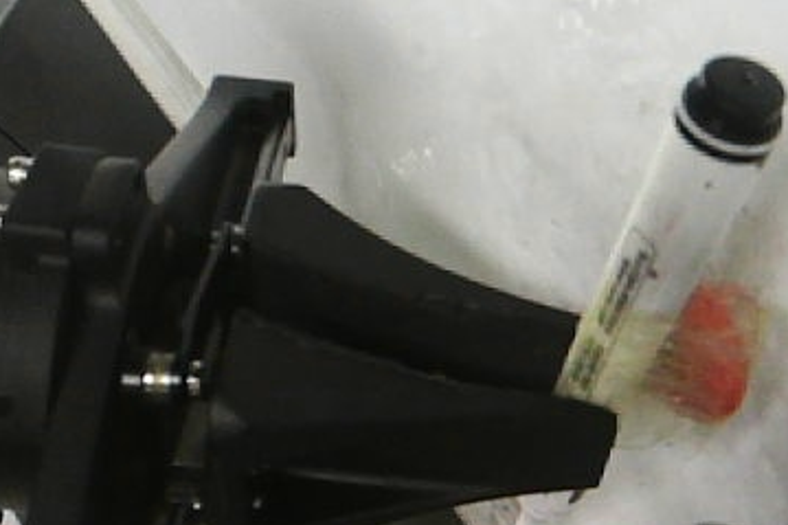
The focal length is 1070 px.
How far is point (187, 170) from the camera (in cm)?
21.3
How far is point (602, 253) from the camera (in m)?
0.243
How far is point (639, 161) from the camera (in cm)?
23.0
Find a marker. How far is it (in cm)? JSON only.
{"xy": [707, 163], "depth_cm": 16.4}
